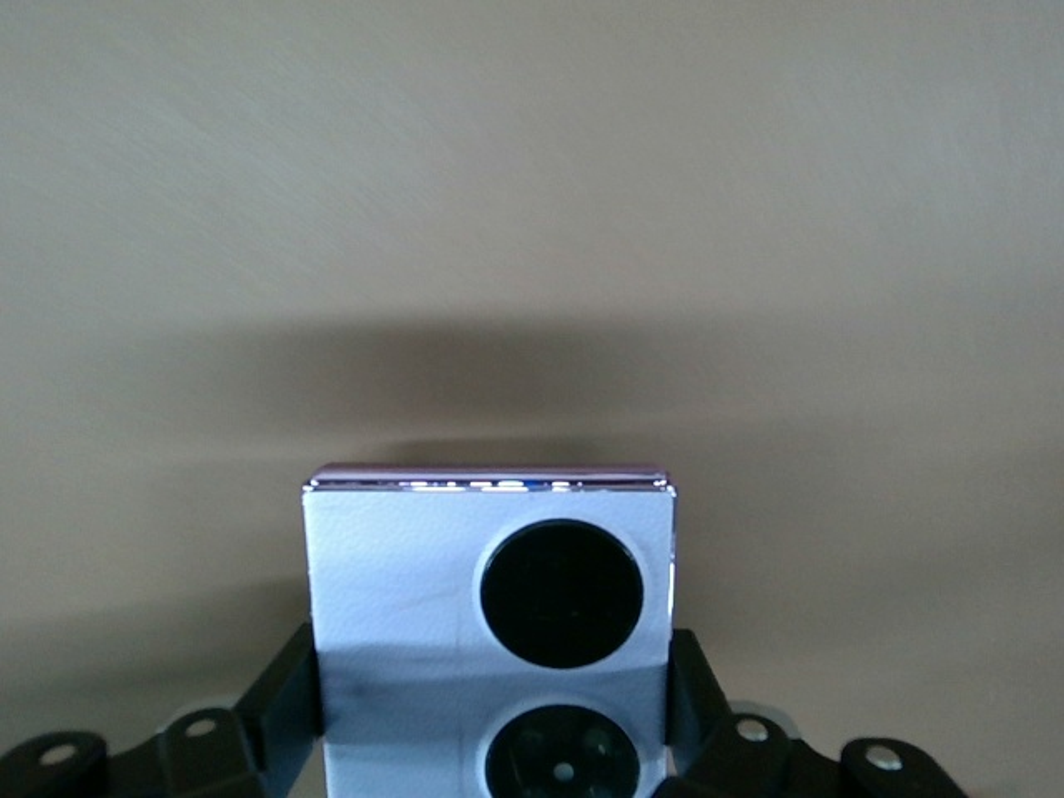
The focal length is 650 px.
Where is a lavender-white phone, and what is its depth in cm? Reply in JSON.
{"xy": [492, 584], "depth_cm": 12.5}
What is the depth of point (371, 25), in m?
0.161
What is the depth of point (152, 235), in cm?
16.0
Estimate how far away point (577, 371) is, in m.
0.192
